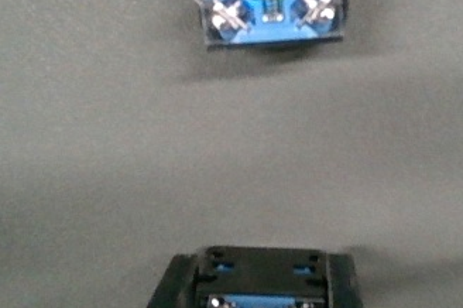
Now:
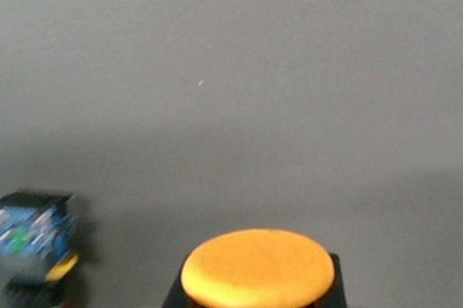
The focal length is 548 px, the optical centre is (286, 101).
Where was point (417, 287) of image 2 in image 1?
out of view
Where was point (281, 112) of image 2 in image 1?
out of view
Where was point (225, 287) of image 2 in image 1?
moved
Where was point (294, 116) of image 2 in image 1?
out of view
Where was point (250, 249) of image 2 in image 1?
moved
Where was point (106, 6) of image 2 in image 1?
out of view
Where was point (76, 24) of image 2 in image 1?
out of view
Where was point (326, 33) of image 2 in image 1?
out of view
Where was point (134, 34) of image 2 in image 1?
out of view
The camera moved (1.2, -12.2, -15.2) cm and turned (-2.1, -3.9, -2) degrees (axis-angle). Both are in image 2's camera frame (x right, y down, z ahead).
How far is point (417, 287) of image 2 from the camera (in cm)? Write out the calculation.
Match in image 1: out of view, so can't triangulate
Depth by eye: about 30.1 cm
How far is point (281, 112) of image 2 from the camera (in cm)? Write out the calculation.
Match in image 1: out of view, so can't triangulate
Depth by eye: about 28.8 cm
